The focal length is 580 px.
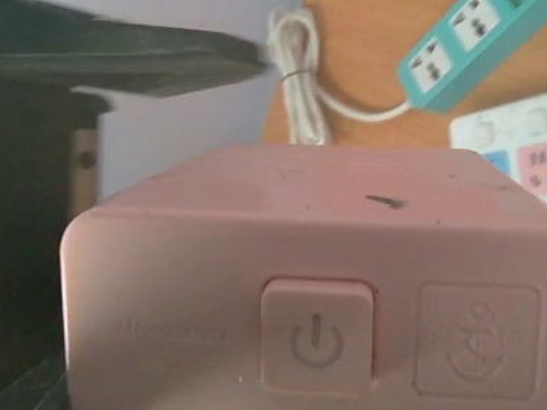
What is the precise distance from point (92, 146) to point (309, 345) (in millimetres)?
142

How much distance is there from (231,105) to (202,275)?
0.65 meters

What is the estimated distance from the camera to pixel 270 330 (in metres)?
0.06

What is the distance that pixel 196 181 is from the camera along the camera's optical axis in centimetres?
8.1

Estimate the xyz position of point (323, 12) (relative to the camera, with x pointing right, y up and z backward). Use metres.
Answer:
(0.052, 0.204, -0.590)

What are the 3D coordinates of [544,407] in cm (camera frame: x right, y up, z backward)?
(2.9, -2.2, -6.2)

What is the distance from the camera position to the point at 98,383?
0.07 metres

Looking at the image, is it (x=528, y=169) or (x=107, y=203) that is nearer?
(x=107, y=203)

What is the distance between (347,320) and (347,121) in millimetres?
505

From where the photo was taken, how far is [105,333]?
0.07m

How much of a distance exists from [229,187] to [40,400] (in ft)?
0.11

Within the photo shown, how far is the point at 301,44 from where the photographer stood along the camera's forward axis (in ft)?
1.95

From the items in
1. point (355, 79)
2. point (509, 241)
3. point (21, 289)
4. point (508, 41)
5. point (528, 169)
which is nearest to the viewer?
point (509, 241)

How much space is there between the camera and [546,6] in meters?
0.37

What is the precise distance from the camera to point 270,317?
6.4 cm

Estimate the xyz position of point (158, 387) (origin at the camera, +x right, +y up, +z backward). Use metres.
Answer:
(-0.013, -0.021, -0.069)

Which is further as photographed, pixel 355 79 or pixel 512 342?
pixel 355 79

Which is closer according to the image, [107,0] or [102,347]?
[102,347]

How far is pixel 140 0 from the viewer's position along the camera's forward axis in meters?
0.59

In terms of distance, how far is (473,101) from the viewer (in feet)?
1.42

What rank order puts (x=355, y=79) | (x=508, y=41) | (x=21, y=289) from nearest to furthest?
(x=21, y=289) → (x=508, y=41) → (x=355, y=79)

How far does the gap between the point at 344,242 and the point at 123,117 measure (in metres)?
0.62

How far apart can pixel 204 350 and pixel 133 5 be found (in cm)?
58.6
